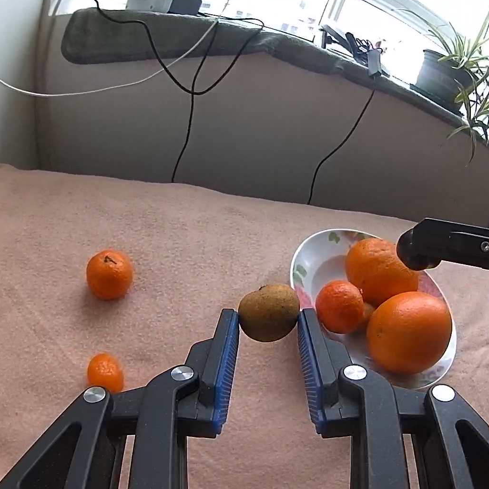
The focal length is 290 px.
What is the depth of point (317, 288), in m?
0.255
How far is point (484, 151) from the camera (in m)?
0.544
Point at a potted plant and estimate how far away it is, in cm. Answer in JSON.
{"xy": [460, 64], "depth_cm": 38.6}
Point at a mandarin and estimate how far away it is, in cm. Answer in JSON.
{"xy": [339, 307], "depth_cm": 20.0}
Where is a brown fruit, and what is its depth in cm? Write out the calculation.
Position in the image: (269, 312)
Edge pixels: (257, 290), (282, 338)
Size in pixels = sqrt((282 - 257)**2 + (338 - 290)**2) = 54 px
Physical size ~ 2.3 cm
Distance from the camera = focal length * physical size / size in pixels = 290 * 2.3 / 54 = 12.4 cm
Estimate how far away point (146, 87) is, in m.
0.355
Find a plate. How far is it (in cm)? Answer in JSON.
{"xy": [312, 254], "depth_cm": 27.0}
